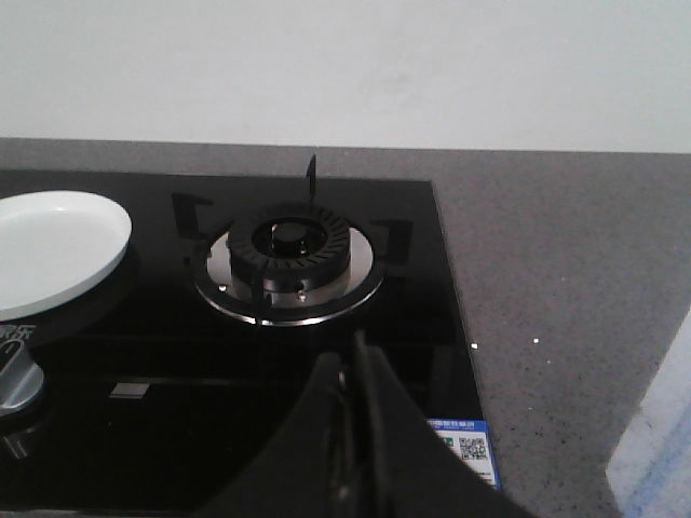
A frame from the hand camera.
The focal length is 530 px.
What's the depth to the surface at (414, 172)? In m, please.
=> 0.65 metres
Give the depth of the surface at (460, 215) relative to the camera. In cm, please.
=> 57 centimetres
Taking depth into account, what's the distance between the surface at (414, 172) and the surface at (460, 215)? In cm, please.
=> 11 centimetres
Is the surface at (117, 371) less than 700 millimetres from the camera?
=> yes
